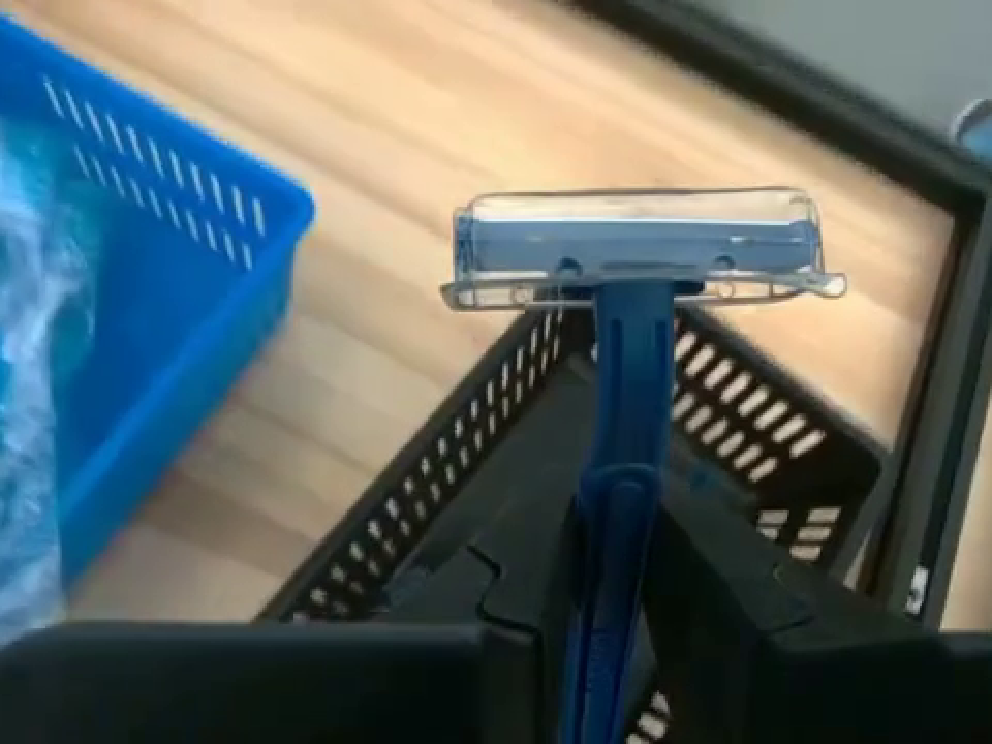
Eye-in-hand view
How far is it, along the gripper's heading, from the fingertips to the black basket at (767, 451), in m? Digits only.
0.102
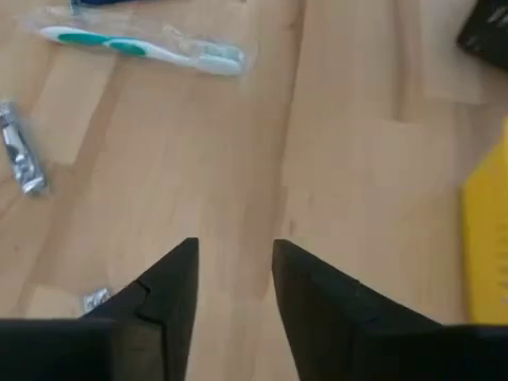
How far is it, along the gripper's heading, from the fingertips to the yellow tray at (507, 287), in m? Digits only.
0.039
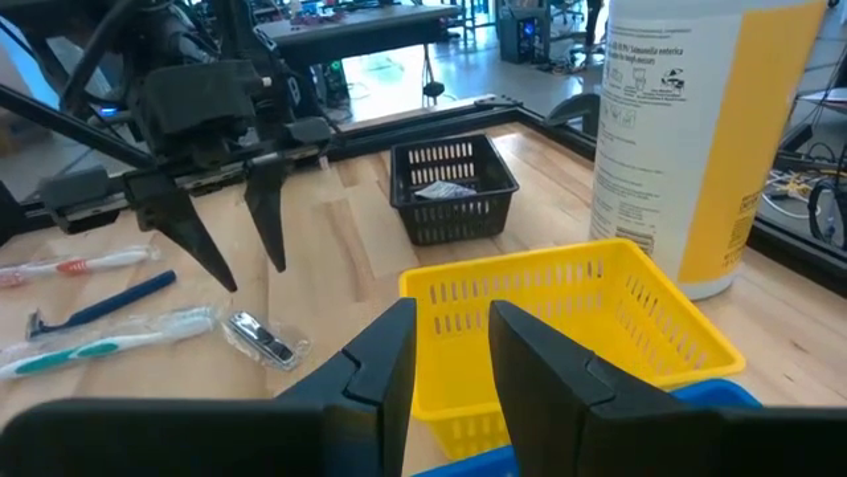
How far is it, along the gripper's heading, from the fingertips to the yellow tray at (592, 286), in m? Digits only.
0.166
